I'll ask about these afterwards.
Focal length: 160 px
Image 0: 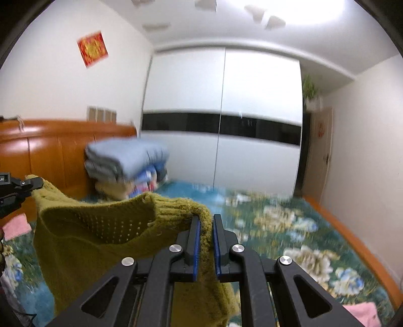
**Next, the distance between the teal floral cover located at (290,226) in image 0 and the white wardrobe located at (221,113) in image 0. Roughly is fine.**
1.5 m

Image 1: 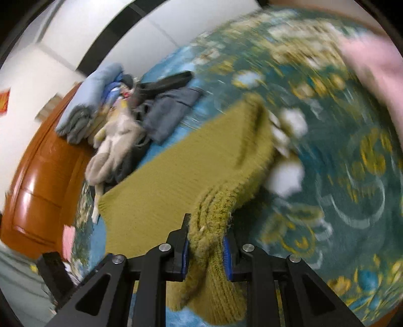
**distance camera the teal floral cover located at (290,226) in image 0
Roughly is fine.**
0.9 m

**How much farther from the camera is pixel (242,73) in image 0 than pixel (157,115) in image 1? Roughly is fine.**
1.2 m

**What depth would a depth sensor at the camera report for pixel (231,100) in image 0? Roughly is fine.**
1.7 m

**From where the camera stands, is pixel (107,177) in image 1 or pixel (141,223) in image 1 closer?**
pixel (141,223) in image 1

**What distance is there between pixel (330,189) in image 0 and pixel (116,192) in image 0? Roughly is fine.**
3.3 m

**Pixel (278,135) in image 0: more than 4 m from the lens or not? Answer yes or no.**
no

